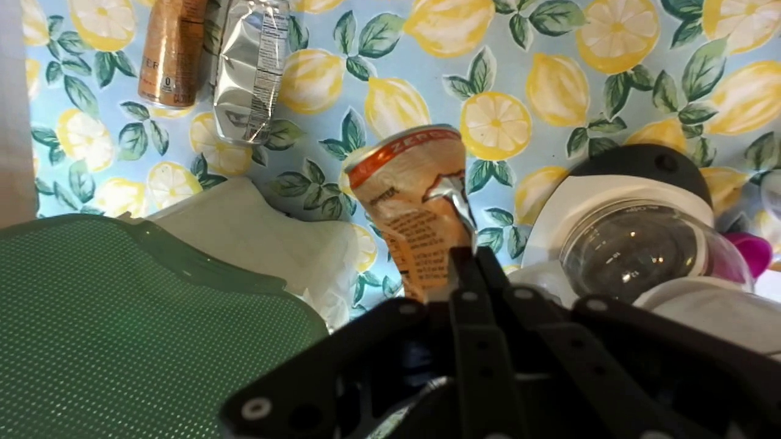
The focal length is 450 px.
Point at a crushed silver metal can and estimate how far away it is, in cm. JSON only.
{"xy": [253, 52], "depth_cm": 45.5}
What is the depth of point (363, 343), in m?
0.105
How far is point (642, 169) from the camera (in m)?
0.460
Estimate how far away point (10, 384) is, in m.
0.208
